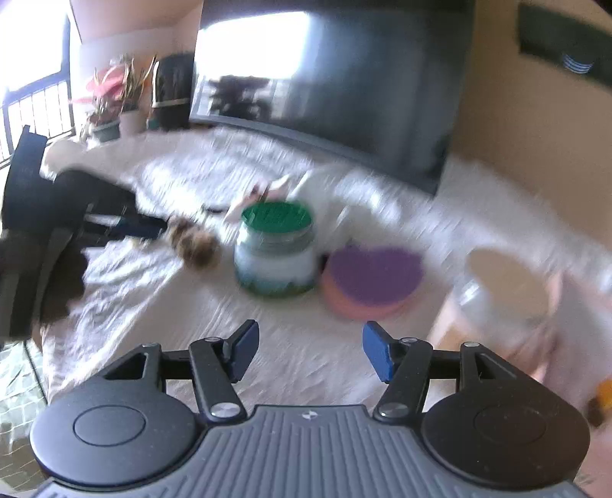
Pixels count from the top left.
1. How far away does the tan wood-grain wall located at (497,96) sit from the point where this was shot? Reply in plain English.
The camera is separated from the tan wood-grain wall located at (497,96) by 0.293 meters.
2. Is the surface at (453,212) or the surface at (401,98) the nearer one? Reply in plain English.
Between the surface at (453,212) and the surface at (401,98), the one closer to the camera is the surface at (401,98).
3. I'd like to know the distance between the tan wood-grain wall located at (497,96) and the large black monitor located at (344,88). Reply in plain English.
The distance of the tan wood-grain wall located at (497,96) from the large black monitor located at (344,88) is about 0.227 meters.
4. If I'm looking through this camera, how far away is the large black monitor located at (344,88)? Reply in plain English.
From where the picture was taken, the large black monitor located at (344,88) is about 0.342 meters away.
